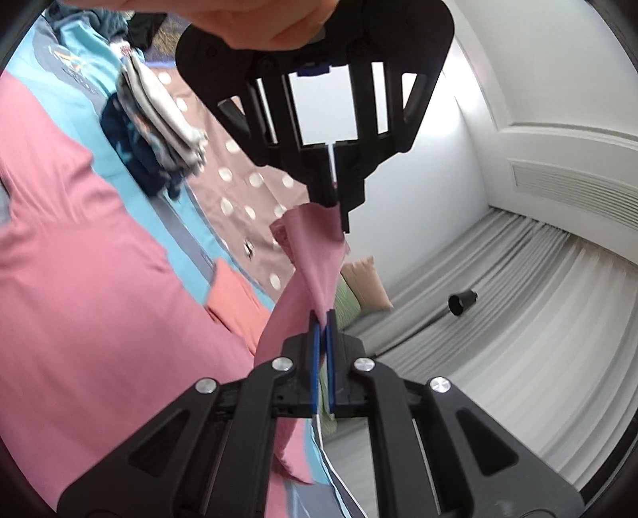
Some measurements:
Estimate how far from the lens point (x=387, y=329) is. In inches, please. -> ~58.1 inches
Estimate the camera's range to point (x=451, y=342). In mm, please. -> ~1148 millimetres
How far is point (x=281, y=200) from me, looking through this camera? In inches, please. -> ~46.5 inches
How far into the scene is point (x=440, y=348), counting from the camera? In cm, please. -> ~116.7 centimetres
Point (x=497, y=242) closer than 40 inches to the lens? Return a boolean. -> false
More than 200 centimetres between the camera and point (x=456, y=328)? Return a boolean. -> false
